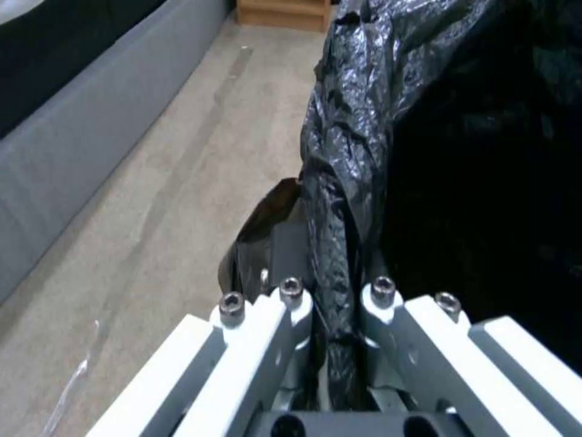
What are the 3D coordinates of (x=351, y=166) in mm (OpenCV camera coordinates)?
(22, -13, 107)

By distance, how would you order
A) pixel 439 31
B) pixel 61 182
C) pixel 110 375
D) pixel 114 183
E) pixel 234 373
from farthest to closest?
pixel 114 183 > pixel 61 182 > pixel 110 375 > pixel 439 31 > pixel 234 373

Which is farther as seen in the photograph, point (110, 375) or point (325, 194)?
point (110, 375)

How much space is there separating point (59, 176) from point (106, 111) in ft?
0.536

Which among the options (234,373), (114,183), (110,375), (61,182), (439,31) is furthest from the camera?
(114,183)

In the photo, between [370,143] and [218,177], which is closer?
[370,143]

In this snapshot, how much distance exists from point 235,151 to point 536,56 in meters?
0.713

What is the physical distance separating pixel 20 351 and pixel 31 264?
0.128m

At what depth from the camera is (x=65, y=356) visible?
47.1cm

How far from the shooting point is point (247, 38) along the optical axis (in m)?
1.240

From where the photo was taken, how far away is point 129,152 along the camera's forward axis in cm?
76.8

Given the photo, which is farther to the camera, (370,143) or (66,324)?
(66,324)

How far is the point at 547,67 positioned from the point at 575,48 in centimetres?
1.2

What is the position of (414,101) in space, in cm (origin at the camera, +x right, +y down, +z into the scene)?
(5.4, -3.7, 12.7)

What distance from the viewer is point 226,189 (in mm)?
718

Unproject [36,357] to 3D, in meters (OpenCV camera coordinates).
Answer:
(-0.405, 0.170, 0.466)

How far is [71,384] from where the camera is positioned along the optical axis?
1.471 feet

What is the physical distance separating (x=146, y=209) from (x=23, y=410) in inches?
13.17

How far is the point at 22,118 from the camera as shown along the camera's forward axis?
0.508m

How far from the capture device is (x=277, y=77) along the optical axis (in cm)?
105.5

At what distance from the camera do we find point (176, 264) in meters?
0.585

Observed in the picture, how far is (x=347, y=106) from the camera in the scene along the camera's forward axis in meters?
0.114

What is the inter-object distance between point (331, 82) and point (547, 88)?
0.410 feet
